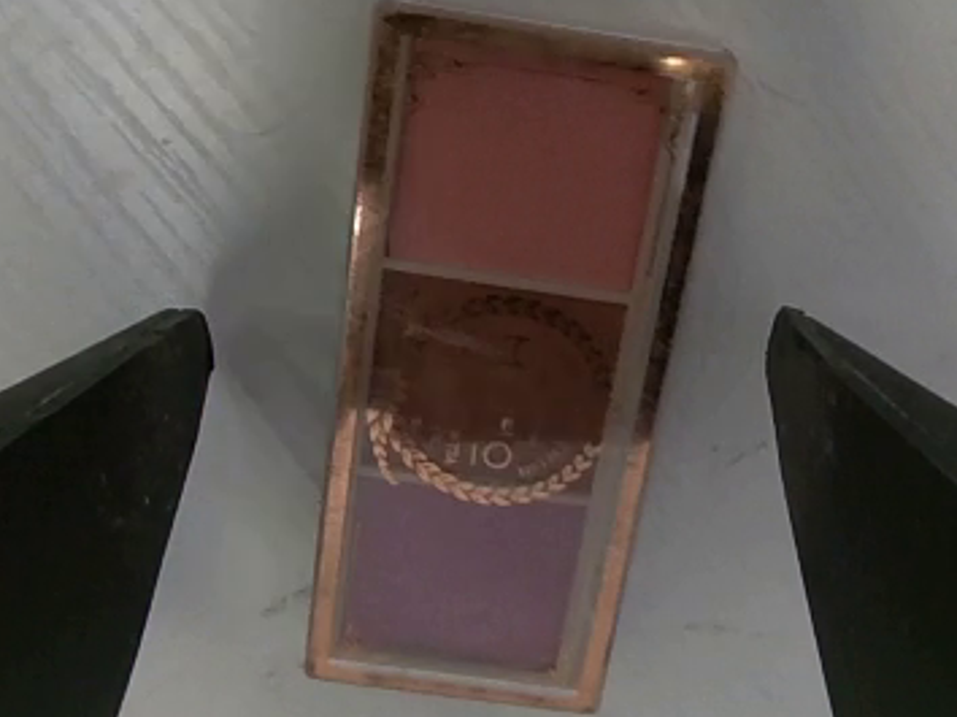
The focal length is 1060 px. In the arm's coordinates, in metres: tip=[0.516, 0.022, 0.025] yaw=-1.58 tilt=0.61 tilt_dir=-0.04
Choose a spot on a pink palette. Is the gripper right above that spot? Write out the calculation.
Pink palette: at (517, 423)
Spot straight below the gripper: (485, 336)
Error right in the image: about 0.005 m
Error up in the image: about -0.013 m
Image right, in the arm's axes = (cos(yaw), sin(yaw)) = (cos(-1.58), sin(-1.58)) = (-0.009, -1.000)
Image up, in the arm's axes = (-sin(yaw), cos(yaw)) = (1.000, -0.009)
Move = error right * image right + error up * image up = 0.005 * (-0.009, -1.000) + (-0.013) * (1.000, -0.009) = (-0.013, -0.005) m
Goal = tip + move = (0.516, 0.022) + (-0.013, -0.005) = (0.503, 0.017) m
Length of the move = sqrt((-0.013)^2 + (-0.005)^2) = 0.014 m
Lined up (within 0.02 m)? 0.014 < 0.02, so yes
